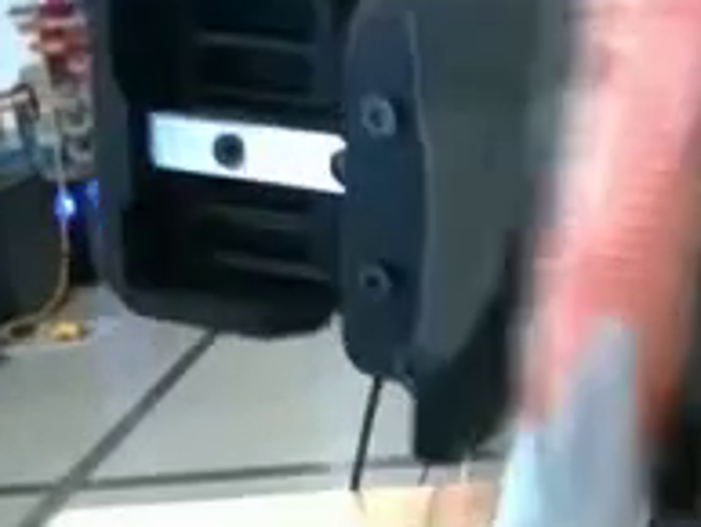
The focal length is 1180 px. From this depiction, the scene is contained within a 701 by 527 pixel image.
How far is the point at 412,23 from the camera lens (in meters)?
0.164

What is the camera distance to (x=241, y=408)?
3512mm

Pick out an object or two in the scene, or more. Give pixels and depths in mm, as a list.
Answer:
- whitish stretch (557, 507): 111 mm
- orange toothbrush (648, 96): 115 mm

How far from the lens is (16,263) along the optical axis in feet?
14.944

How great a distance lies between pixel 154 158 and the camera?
199 millimetres

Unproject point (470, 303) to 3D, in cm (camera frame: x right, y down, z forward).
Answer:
(1.2, 0.4, 11.7)

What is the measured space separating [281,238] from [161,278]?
22 mm

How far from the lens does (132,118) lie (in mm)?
195

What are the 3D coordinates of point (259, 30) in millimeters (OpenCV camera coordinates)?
(-14, -36, 195)

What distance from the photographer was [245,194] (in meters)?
0.205

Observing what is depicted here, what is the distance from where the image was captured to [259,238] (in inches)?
8.17

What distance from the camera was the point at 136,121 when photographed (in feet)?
0.643

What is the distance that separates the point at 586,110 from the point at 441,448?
0.118ft
